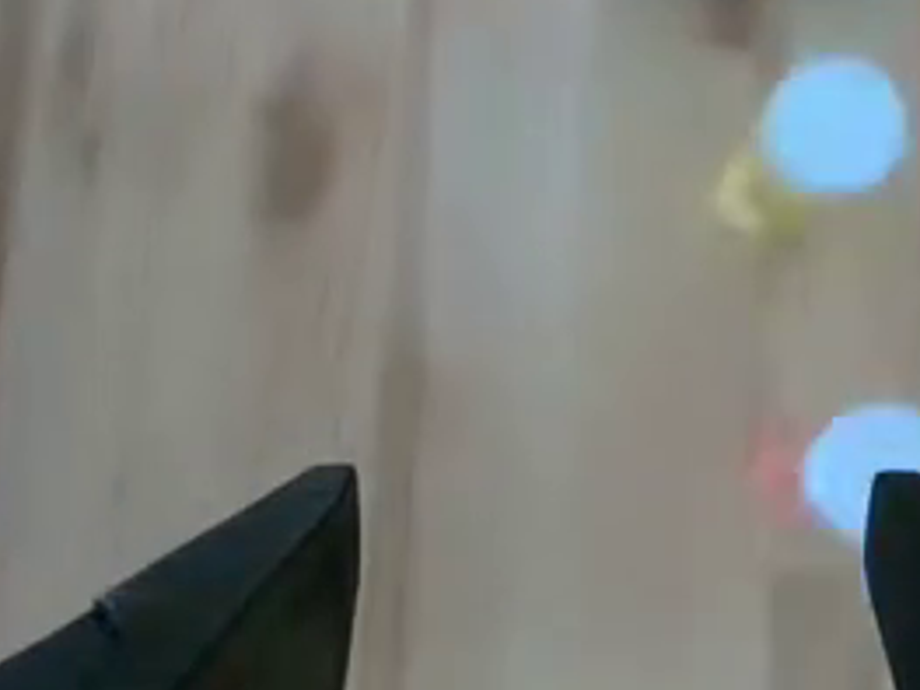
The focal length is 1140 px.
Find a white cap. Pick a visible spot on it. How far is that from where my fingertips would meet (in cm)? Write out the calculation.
Where the fingertips would meet: pixel (637, 526), depth ≈ 11.0 cm
White cap: pixel (830, 127), depth ≈ 21.6 cm
Ahead = object depth - fingertip depth = 21.6 - 11.0 = 10.6 cm
Right of the fingertips ≈ 4.7 cm
Down from the fingertips ≈ -5.7 cm
Total distance = √(ahead² + right² + down²) = √(10.6² + 4.7² + (-5.7)²) = 12.9 cm
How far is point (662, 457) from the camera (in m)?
0.266
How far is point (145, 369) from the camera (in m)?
0.261
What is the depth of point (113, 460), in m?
0.258
